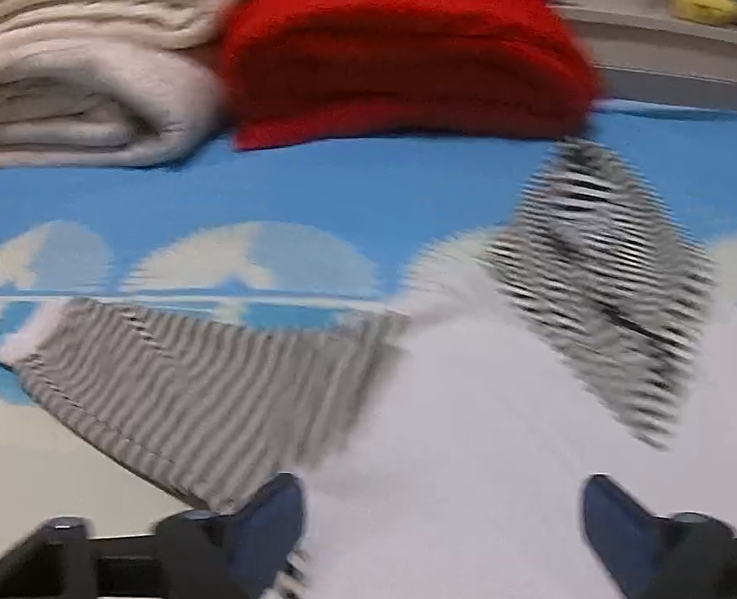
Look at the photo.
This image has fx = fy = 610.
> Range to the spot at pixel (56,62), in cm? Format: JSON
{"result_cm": 84.1}
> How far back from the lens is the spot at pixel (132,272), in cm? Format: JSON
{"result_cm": 67.2}
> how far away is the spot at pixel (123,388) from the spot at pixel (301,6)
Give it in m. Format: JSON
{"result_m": 0.597}
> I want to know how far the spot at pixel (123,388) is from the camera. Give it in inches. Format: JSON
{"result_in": 19.9}
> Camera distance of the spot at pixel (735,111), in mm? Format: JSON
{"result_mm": 1038}
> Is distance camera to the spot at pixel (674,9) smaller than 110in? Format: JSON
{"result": true}
